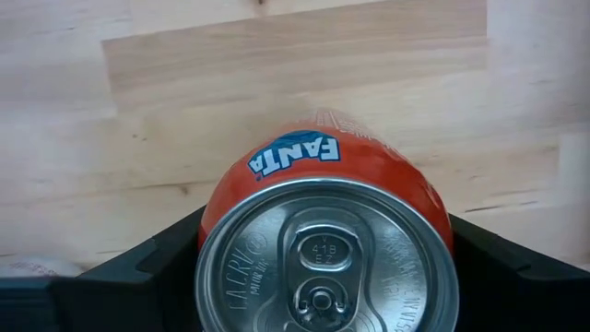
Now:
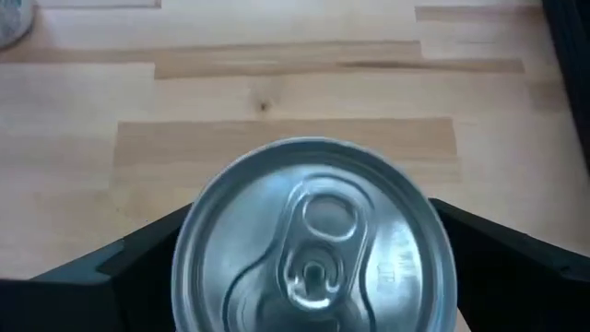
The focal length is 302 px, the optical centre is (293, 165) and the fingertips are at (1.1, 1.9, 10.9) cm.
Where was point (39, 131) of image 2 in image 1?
[20, 61]
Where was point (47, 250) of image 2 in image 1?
[82, 178]
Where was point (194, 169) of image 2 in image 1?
[202, 85]
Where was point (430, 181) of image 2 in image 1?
[451, 70]
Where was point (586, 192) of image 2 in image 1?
out of view
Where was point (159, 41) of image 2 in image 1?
out of view
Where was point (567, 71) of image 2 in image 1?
out of view
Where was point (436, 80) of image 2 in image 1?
out of view
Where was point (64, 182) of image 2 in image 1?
[71, 113]
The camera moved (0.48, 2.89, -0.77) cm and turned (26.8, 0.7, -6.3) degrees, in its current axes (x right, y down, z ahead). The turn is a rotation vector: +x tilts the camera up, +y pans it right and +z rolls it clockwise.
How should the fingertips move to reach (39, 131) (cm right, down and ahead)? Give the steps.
In image 1: (20, 61)
Lens distortion: small
Corrected for the turn = (20, 61) rotated by (-26.8, -0.7, 6.3) degrees = (37, 178)
Shift in y = 178 - 131 = 47 px
Pixels from centre = 178 - 165 = 13 px
Depth = (focal length * move down - pixels from centre * move ahead) / shift = (302 * 2.89 - 13 * (-0.77)) / 47 = (872.78 - (-10.01)) / 47 = 882.79 / 47 = 18.8 cm
Right of the camera: about -16.1 cm
Down from the camera: about -2.1 cm
Offset = (right, down, depth) - fingertips = (-16.1, -2.1, 18.8) - (1.1, 1.9, 10.9) = (-17.2, -4.0, 7.9) cm
Between the fingers? no
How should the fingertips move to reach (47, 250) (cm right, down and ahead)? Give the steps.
In image 1: (82, 178)
Lens distortion: small
Corrected for the turn = (82, 178) rotated by (-26.8, -0.7, 6.3) degrees = (41, 306)
Shift in y = 306 - 250 = 56 px
Pixels from centre = 306 - 165 = 141 px
Depth = (focal length * move down - pixels from centre * move ahead) / shift = (302 * 2.89 - 141 * (-0.77)) / 56 = (872.78 - (-108.57)) / 56 = 981.35 / 56 = 17.5 cm
Right of the camera: about -14.5 cm
Down from the camera: about 5.0 cm
Offset = (right, down, depth) - fingertips = (-14.5, 5.0, 17.5) - (1.1, 1.9, 10.9) = (-15.6, 3.1, 6.6) cm
Between the fingers? no
